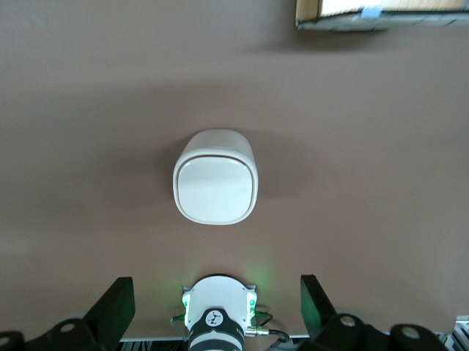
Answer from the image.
[request] Wrist camera view: which way, up or down, to aim the gripper at the box seen at (381, 13)?
[reply] Needs to go up.
[request] Question for the scene: gripper goes 0.4 m ahead in its facing direction — is the trash can seen at (216, 186) still beyond it? (Y/N)
[reply] N.
[request] How far do I need to slide sideways to line up with the trash can seen at (216, 186)? In meters, please.
[reply] 0.025 m to the left, approximately.
[request] The box seen at (381, 13) is how far from the camera? In meters, please.
[reply] Its depth is about 0.238 m.
[request] Is the box seen at (381, 13) on the gripper's right or left side?
[reply] The box seen at (381, 13)? right.
